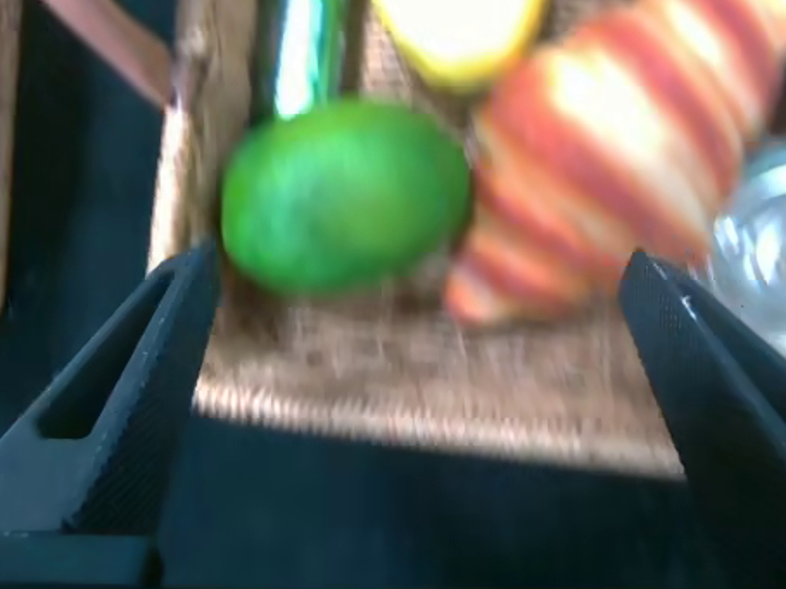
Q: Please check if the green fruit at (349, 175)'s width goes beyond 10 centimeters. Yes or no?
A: no
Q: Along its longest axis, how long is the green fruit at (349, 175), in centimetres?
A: 7.9 centimeters
